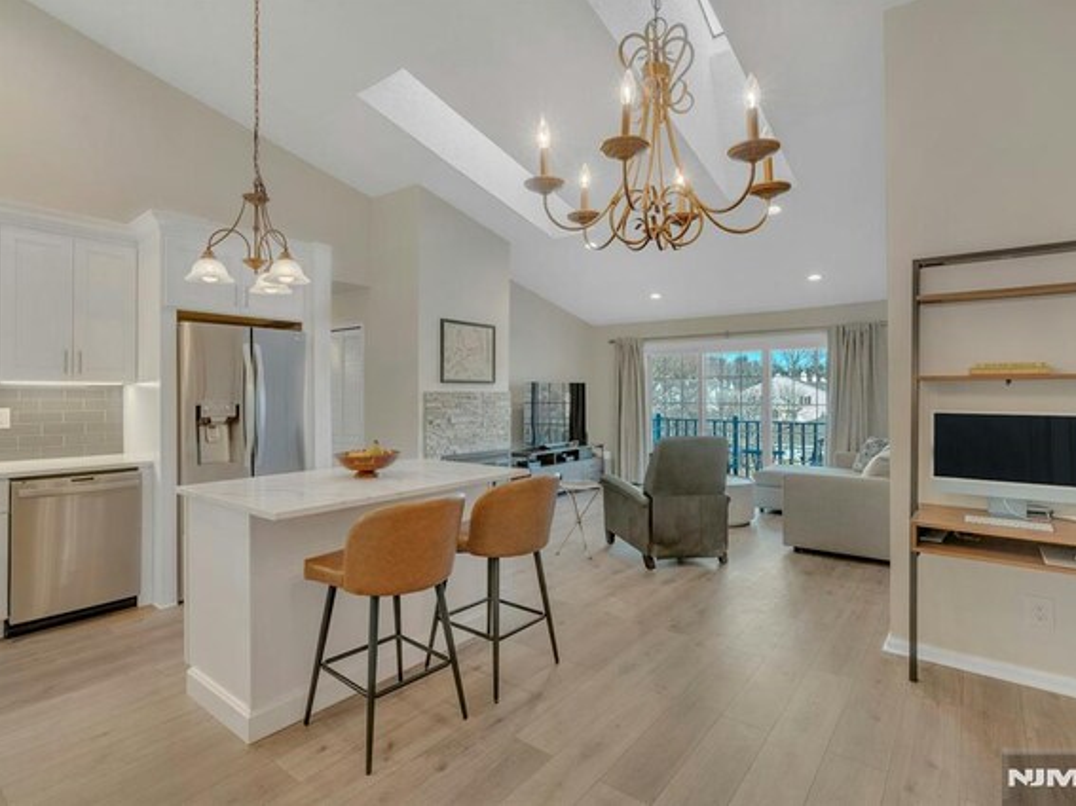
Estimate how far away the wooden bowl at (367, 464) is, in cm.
263.5
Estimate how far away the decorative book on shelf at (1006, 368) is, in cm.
244.3
